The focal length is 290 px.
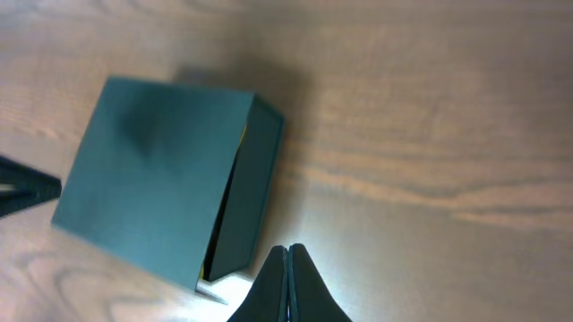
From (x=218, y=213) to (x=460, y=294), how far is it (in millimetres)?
230

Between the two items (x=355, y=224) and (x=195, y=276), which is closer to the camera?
(x=195, y=276)

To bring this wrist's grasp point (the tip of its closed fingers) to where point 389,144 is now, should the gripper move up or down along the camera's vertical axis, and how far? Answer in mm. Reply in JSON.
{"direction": "up", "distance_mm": 50}

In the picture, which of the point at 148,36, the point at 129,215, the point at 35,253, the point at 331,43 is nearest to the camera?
the point at 129,215

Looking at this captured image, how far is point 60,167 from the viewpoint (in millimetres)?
482

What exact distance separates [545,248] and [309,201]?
20.9 cm

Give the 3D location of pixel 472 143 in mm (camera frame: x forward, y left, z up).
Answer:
(271, -177, 15)

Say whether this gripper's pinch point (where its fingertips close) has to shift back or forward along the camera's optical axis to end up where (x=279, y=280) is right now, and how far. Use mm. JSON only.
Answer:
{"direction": "back", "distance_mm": 23}

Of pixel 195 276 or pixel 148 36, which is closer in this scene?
pixel 195 276

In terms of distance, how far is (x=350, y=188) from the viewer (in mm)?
306

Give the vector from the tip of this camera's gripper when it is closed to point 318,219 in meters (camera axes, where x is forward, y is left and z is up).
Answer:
(0.220, -0.037, -0.030)

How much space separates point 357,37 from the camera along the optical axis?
1.067ft

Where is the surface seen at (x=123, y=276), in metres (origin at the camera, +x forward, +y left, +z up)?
(0.402, 0.224, -0.164)

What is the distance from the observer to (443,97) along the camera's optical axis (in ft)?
0.936

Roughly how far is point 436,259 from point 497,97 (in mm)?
163

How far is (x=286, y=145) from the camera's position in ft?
1.112

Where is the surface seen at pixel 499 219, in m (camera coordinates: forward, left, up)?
(0.256, -0.192, -0.054)

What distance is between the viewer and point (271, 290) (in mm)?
67

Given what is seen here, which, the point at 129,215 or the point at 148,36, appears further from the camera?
the point at 148,36

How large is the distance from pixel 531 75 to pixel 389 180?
0.512 feet

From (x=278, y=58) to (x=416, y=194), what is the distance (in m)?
0.222

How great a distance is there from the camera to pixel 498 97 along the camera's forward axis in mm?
268

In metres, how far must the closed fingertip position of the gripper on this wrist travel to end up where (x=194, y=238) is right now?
0.195

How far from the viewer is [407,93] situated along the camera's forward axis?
11.73 inches

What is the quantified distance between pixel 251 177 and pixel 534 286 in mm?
264

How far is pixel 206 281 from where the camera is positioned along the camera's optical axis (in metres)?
0.263

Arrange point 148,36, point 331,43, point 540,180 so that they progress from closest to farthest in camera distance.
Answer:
point 540,180 < point 331,43 < point 148,36
